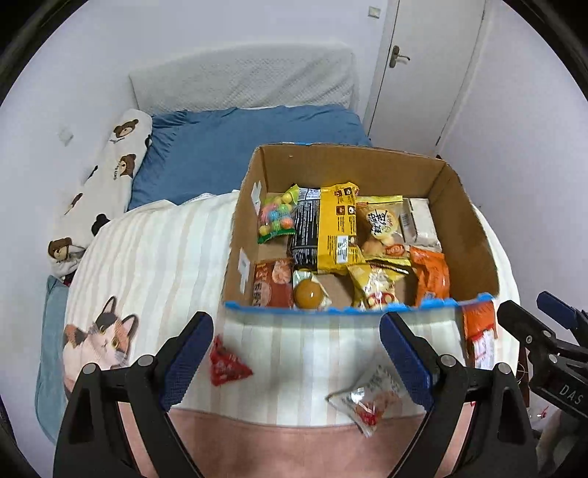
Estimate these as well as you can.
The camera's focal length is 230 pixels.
deeper of the small red packet seen at (226, 362) and the spot at pixel (332, 196): The spot at pixel (332, 196)
white headboard pixel: (243, 81)
